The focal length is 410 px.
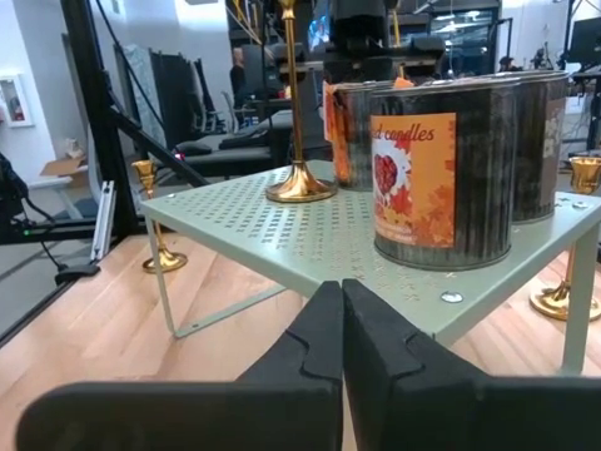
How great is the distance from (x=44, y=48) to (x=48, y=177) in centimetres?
123.1

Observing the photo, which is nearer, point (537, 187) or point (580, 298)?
point (537, 187)

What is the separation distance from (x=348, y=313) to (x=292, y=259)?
0.491 feet

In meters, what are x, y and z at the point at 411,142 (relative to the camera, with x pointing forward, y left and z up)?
(0.192, -0.052, 0.039)

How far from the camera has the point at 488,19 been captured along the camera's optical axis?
3685mm

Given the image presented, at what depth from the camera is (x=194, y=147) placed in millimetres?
1256

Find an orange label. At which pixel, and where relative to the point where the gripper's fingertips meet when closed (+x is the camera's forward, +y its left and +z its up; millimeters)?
[415,179], offset (88, -44, 42)

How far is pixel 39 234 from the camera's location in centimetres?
78.5

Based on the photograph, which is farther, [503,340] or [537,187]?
[503,340]

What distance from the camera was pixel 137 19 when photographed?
12.135ft

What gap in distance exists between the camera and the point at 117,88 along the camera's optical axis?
72.9cm

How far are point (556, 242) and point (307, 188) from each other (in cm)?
19.3

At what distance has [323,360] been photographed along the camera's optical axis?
0.065 metres

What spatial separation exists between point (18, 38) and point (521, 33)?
465.9 centimetres

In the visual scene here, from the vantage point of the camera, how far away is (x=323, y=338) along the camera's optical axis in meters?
0.072

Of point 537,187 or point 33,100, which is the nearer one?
point 537,187

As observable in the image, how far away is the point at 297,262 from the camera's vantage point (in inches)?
9.07

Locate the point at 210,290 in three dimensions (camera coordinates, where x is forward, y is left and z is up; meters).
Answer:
(0.538, 0.118, -0.085)
